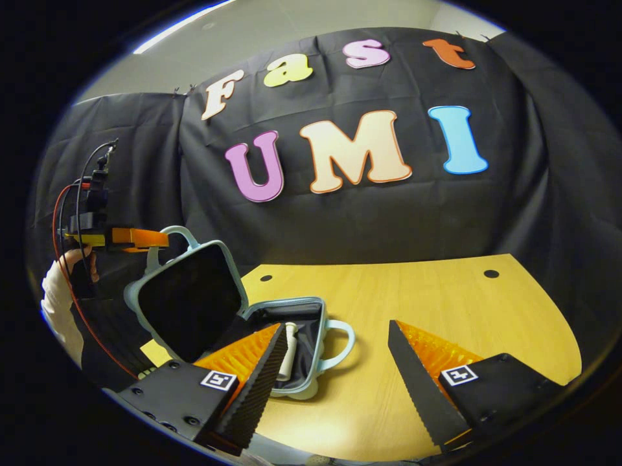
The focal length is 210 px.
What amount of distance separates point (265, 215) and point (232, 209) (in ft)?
0.619

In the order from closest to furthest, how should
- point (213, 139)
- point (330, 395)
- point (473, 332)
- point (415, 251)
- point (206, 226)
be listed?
point (330, 395) < point (473, 332) < point (415, 251) < point (213, 139) < point (206, 226)

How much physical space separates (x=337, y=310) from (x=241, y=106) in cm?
106.0

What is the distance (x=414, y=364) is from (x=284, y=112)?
3.063 feet

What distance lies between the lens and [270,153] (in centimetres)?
77.7

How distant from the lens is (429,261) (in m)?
0.689

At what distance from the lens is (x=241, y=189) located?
87.5cm

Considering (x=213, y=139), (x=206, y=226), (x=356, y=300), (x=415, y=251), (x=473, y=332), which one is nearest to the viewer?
(x=473, y=332)

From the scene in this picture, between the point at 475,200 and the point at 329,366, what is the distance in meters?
0.742

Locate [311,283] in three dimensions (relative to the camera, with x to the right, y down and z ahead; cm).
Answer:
(-0.1, 21.9, 76.1)

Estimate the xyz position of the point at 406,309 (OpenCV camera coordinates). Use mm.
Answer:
(258, 238, 485)

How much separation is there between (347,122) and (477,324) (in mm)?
841

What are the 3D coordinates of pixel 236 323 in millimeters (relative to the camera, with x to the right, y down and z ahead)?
(-196, 257, 452)

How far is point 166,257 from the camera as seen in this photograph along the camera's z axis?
88.3 cm

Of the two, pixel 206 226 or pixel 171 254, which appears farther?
pixel 206 226

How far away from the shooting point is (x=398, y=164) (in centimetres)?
64.1

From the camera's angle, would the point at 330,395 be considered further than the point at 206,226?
No

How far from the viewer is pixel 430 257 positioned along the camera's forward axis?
2.275 feet

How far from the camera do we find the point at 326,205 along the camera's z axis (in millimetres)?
782

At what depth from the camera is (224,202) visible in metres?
0.937

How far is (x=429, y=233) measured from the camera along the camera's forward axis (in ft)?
2.190

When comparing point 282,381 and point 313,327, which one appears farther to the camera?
point 313,327

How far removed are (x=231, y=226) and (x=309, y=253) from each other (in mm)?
425
